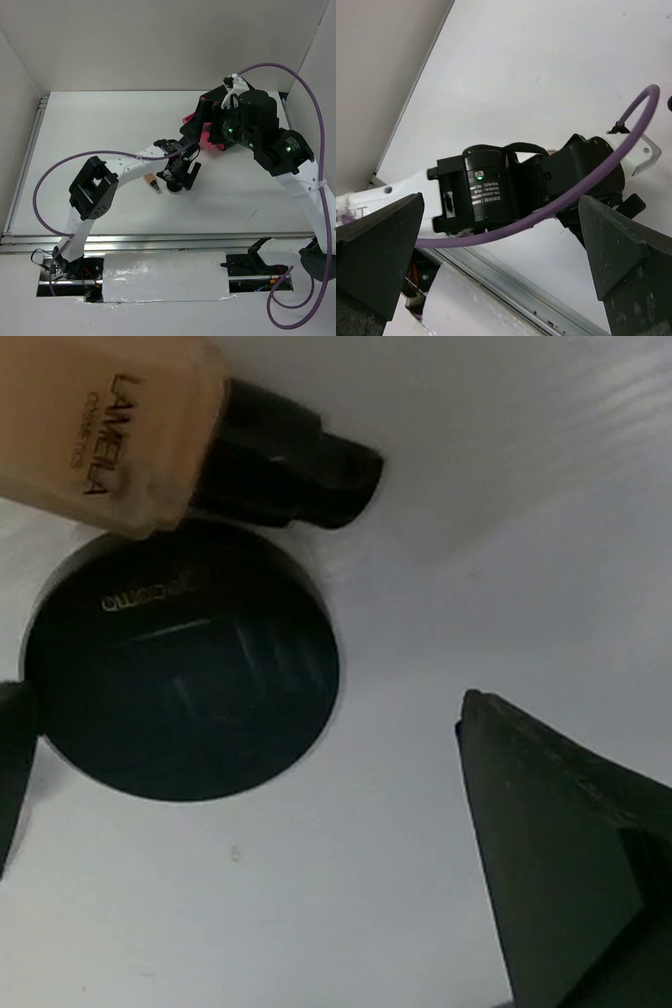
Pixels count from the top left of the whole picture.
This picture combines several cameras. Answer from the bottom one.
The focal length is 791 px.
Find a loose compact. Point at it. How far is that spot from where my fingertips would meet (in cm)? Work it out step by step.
Where the fingertips would meet: pixel (242, 704), depth ≈ 14.9 cm
Loose compact: pixel (179, 686), depth ≈ 15.2 cm
Ahead = object depth − fingertip depth = 15.2 − 14.9 = 0.3 cm
Right of the fingertips ≈ -1.2 cm
Down from the fingertips ≈ -0.3 cm
Distance = √(ahead² + right² + down²) = √(0.3² + (-1.2)² + (-0.3)²) = 1.3 cm
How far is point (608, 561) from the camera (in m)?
0.17
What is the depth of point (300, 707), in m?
0.16
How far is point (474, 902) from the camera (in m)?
0.23
